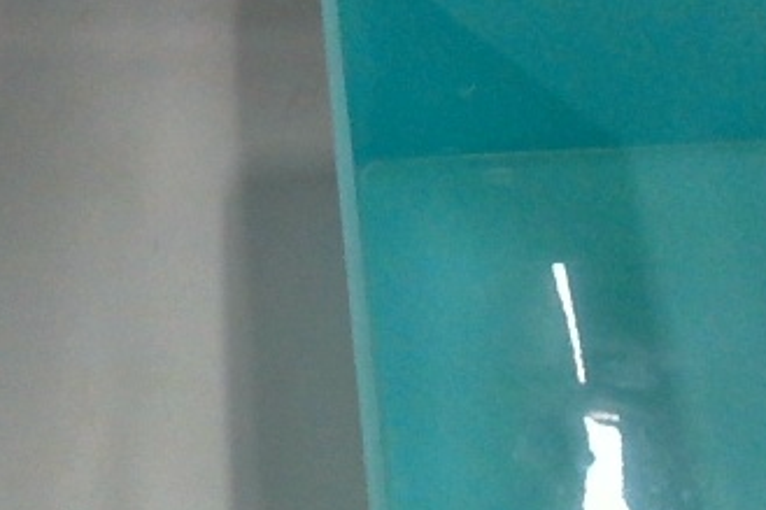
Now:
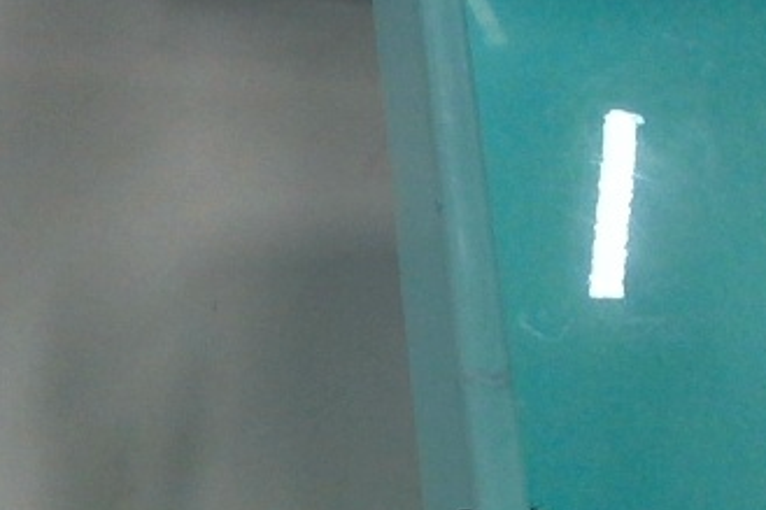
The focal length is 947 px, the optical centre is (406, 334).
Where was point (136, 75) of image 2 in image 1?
[66, 44]
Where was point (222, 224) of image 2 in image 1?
[160, 172]
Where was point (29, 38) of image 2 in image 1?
out of view
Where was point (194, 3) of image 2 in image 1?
out of view
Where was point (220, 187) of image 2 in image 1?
[155, 139]
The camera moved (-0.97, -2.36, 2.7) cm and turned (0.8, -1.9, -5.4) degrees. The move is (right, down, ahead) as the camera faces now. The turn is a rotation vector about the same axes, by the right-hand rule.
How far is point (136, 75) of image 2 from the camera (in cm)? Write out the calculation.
Same point in image 1: (66, 44)
Lens distortion: small
With the camera's turn undone = (66, 44) rotated by (-0.8, 1.9, 5.4) degrees = (130, 33)
Parallax in y = 33 - 75 = -42 px
Pixels from centre = 33 - 334 = -301 px
Depth = (focal length * move down - pixels from centre * move ahead) / parallax = (947 * (-2.36) - (-301) * 2.7) / (-42) = (-2234.92 - (-812.7)) / (-42) = -1422.22 / (-42) = 33.9 cm
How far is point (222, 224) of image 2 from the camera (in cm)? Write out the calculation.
Same point in image 1: (160, 172)
Lens distortion: small
With the camera's turn undone = (160, 172) rotated by (-0.8, 1.9, 5.4) degrees = (209, 166)
Parallax in y = 166 - 224 = -58 px
Pixels from centre = 166 - 334 = -168 px
Depth = (focal length * move down - pixels from centre * move ahead) / parallax = (947 * (-2.36) - (-168) * 2.7) / (-58) = (-2234.92 - (-453.6)) / (-58) = -1781.32 / (-58) = 30.7 cm
